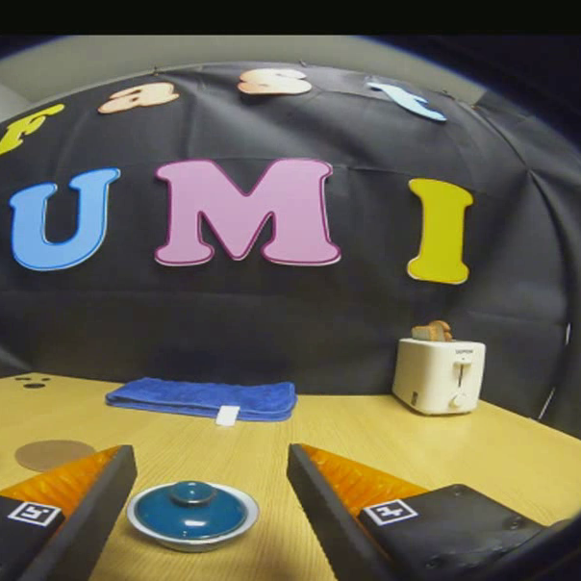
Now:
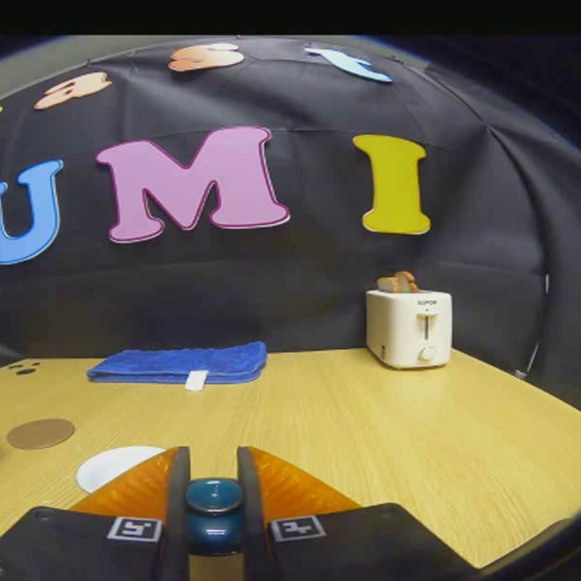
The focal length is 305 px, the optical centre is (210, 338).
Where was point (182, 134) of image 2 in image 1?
[245, 159]
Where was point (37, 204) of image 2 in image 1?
[84, 211]
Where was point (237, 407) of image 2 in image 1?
[271, 444]
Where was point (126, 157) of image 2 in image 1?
[186, 176]
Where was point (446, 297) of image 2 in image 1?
[481, 347]
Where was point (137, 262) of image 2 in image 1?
[176, 286]
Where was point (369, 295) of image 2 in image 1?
[403, 343]
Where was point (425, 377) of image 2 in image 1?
[453, 423]
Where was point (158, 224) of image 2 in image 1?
[208, 250]
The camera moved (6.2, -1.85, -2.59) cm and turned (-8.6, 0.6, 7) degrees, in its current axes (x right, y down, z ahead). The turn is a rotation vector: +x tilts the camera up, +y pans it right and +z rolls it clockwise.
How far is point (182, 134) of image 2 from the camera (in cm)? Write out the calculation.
Match in image 1: (245, 159)
Lens distortion: too large to triangulate
Estimated depth ≈ 46.2 cm
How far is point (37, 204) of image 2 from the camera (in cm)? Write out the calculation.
Match in image 1: (84, 211)
Lens distortion: too large to triangulate
Estimated depth ≈ 55.6 cm
